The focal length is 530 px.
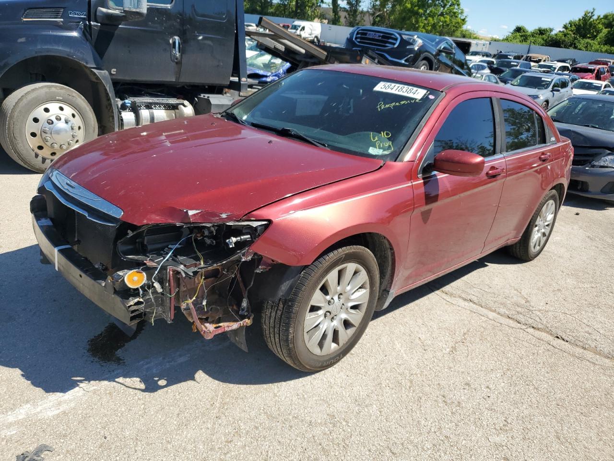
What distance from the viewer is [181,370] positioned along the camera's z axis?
3.12m

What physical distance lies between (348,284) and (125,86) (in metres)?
5.45

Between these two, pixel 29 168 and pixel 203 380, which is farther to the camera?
pixel 29 168

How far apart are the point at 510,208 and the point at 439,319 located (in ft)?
3.86

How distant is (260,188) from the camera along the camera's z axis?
9.41ft

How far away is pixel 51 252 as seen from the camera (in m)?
3.06

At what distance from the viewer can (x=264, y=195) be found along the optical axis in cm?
281

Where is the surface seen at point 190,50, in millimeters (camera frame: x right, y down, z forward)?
(-1590, -2455, 7273)

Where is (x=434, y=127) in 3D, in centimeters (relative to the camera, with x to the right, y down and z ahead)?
(86, -69, 358)

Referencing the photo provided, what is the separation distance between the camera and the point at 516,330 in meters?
4.13

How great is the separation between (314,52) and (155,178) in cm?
744

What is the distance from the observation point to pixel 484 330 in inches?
160

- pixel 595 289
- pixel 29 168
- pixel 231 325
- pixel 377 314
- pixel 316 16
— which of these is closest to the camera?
pixel 231 325

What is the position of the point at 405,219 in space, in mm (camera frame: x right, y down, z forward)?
(620, -68, 3348)

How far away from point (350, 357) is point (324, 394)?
0.45 m

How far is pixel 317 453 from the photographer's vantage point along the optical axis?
2.64 meters

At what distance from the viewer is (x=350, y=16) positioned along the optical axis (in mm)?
67000

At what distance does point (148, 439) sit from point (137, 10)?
533cm

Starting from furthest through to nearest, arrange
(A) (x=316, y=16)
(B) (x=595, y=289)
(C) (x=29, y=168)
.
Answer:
(A) (x=316, y=16)
(C) (x=29, y=168)
(B) (x=595, y=289)

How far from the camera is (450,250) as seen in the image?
3.92 metres

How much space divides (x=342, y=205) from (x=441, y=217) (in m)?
0.98

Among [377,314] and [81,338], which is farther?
[377,314]

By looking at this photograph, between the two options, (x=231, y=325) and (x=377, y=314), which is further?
(x=377, y=314)
